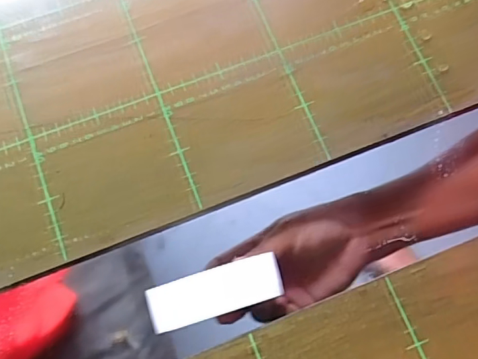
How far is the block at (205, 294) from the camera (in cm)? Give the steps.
Edges: (149, 313), (280, 272)
True span ≈ 9.7 cm
Span in the image = sqrt((280 - 149)^2 + (313 - 272)^2) = 137 px
Focal length ≈ 480 px
Distance from the camera = focal length * true span / span in the image = 480 * 9.7 / 137 = 34.0 cm
